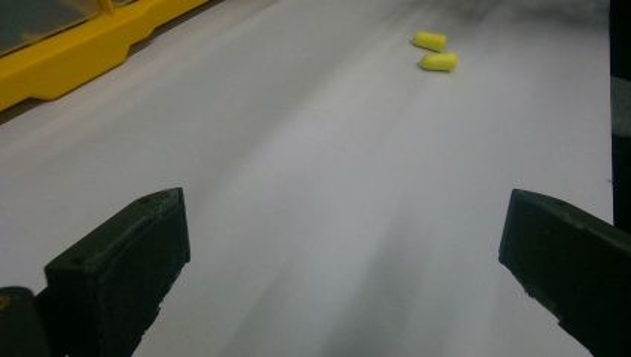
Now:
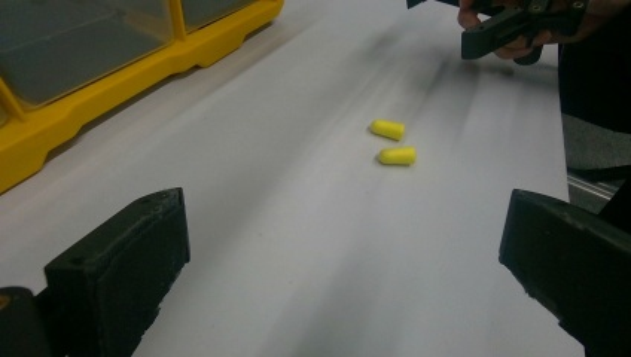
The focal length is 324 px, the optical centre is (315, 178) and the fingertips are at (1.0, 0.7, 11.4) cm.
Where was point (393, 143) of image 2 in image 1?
[435, 53]
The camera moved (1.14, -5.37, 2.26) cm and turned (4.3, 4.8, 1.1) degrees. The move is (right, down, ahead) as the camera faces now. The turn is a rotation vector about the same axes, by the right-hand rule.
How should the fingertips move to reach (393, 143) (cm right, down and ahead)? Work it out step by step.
Same point in image 1: (435, 53)
Lens distortion: small
Without the rotation = (435, 53) rotated by (-4.3, -4.8, -1.1) degrees = (400, 81)
Shift in y = 81 - 143 = -62 px
Pixels from centre = 81 - 178 = -97 px
Depth = (focal length * move down - pixels from centre * move ahead) / shift = (324 * (-5.37) - (-97) * 2.26) / (-62) = (-1739.88 - (-219.22)) / (-62) = -1520.66 / (-62) = 24.5 cm
Right of the camera = (x - centre x) * depth / focal length = (393 - 315) * 24.5 / 324 = 5.9 cm
Down from the camera = (y - centre y) * depth / focal length = (143 - 178) * 24.5 / 324 = -2.6 cm
Offset = (right, down, depth) - fingertips = (5.9, -2.6, 24.5) - (1.0, 0.7, 11.4) = (4.9, -3.3, 13.1) cm
Between the fingers? no
